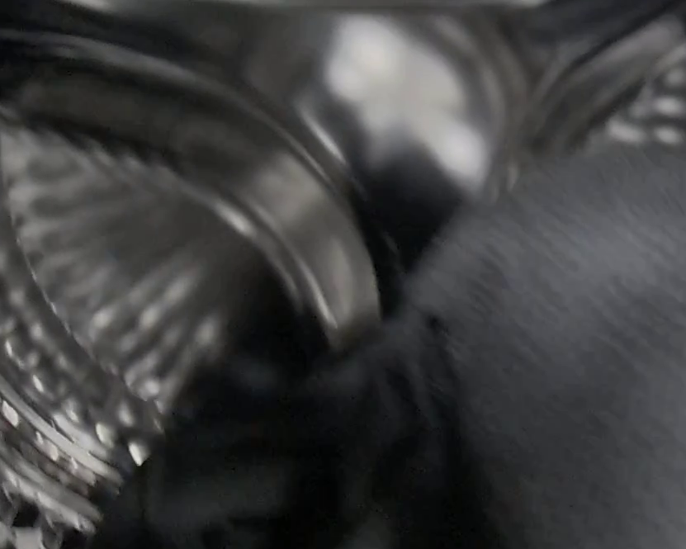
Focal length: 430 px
How far away from the viewer does the spot at (408,132) sit?
162 millimeters
Less than 210 millimeters from the camera: is that where the spot at (567,73) is? Write 1 for yes and 0 for no.
1
What is the distance between the camera and the spot at (538,126)?
163 millimeters
Report the depth value at the spot at (513,76).
157 millimeters
